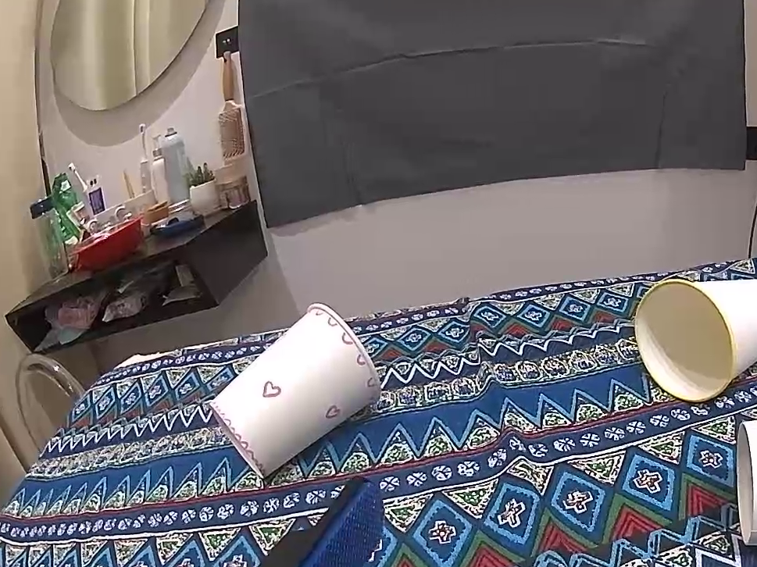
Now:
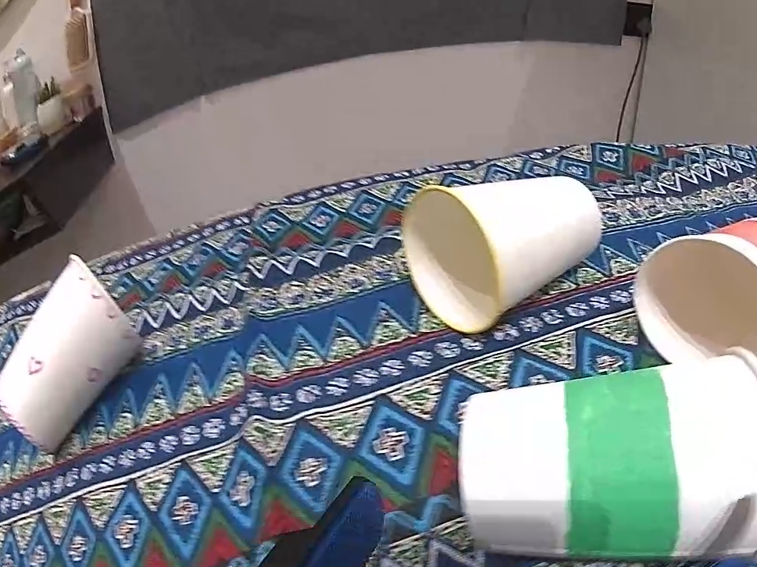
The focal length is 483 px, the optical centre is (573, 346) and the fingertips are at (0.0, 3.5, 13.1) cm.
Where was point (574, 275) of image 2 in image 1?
out of view
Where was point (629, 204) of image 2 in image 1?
out of view
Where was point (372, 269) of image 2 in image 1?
[596, 354]
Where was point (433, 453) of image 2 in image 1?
[685, 487]
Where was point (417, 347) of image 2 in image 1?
[654, 413]
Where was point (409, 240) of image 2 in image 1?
[640, 329]
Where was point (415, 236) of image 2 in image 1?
[644, 325]
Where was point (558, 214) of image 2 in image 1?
out of view
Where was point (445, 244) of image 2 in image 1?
[672, 331]
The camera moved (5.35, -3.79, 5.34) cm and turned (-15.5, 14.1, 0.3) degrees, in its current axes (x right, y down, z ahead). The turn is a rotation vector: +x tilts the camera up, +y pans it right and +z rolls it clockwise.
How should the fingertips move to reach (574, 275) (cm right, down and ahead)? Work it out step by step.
Match in image 1: out of view, so can't triangulate
Depth by eye ≈ 27.9 cm
Right of the camera = (x − centre x) × depth ÷ focal length = (574 − 573) × 27.9 ÷ 483 = 0.1 cm
Down from the camera = (y − centre y) × depth ÷ focal length = (275 − 346) × 27.9 ÷ 483 = -4.1 cm
Offset = (right, down, depth) − fingertips = (0.1, -4.1, 27.9) − (0.0, 3.5, 13.1) = (0.1, -7.6, 14.8) cm
Is that point where the fingertips would close? no
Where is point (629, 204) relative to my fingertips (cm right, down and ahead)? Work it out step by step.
Match in image 1: out of view, so can't triangulate
Depth by eye ≈ 34.4 cm
Right of the camera ≈ 4.1 cm
Down from the camera ≈ -10.5 cm
Offset = (right, down, depth) − fingertips = (4.1, -10.5, 34.4) − (0.0, 3.5, 13.1) = (4.1, -14.0, 21.3) cm
Is that point where the fingertips would close? no
